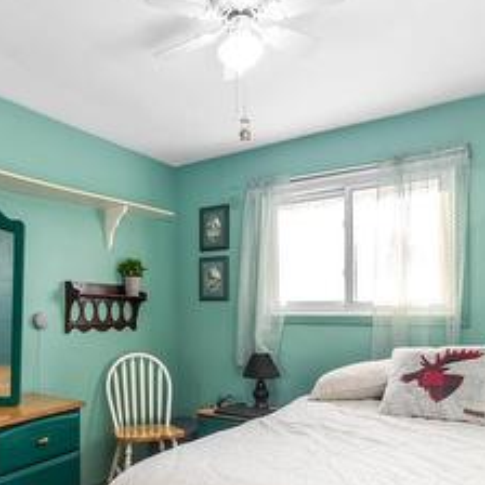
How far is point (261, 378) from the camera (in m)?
3.205
